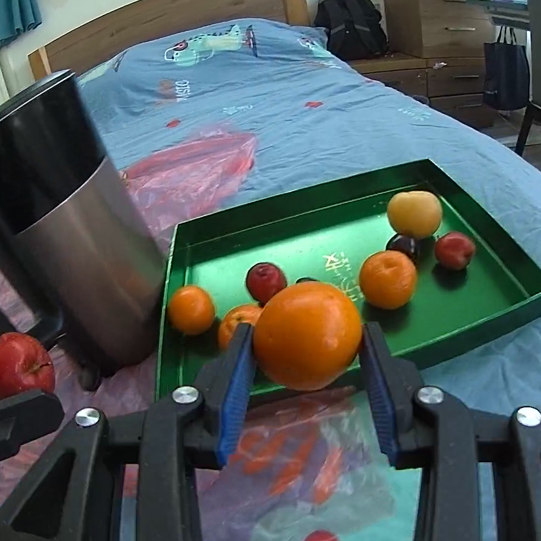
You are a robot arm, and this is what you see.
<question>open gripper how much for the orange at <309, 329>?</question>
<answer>~3.4 cm</answer>
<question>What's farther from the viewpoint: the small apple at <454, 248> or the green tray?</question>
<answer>The green tray</answer>
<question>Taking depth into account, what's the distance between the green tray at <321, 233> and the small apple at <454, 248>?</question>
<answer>~13.9 cm</answer>
